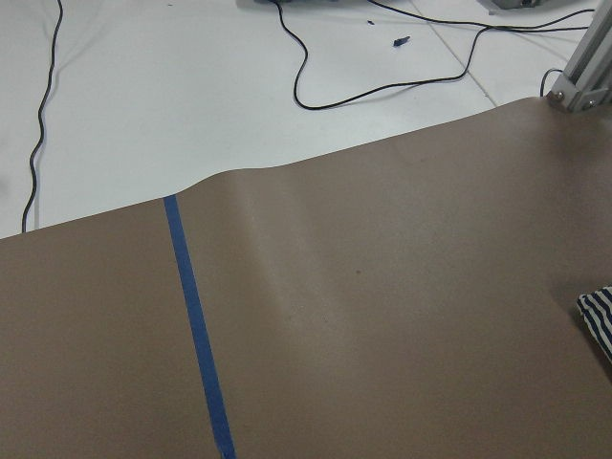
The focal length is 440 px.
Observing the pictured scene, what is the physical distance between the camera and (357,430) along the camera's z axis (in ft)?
0.899

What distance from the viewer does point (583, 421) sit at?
0.276 m

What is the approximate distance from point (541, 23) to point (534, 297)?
542 mm

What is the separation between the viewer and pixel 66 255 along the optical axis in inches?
13.45

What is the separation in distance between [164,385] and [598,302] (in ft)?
0.962

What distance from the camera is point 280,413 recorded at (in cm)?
27.9

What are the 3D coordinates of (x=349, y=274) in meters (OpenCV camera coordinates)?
(0.032, 0.032, 0.331)

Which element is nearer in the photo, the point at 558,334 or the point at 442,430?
the point at 442,430

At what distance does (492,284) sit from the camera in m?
0.326

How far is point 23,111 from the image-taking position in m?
0.573

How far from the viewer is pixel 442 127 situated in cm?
41.0

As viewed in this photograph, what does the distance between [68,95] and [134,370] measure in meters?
0.450

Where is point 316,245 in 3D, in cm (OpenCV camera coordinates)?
(0.7, 1.0, 34.5)

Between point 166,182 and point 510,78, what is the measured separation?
1.554 feet

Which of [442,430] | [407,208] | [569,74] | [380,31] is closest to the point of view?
[442,430]

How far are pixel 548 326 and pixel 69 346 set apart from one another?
331mm

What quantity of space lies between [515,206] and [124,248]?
0.314 meters

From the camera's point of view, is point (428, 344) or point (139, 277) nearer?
point (428, 344)

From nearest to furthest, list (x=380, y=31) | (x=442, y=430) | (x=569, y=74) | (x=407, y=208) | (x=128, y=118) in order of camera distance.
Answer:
(x=442, y=430) < (x=407, y=208) < (x=569, y=74) < (x=128, y=118) < (x=380, y=31)

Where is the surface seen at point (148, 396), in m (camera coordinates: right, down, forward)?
(-0.102, 0.106, 0.286)

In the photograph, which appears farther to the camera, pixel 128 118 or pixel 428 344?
pixel 128 118

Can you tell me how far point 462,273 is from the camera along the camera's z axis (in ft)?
1.086

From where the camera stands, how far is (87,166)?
525mm
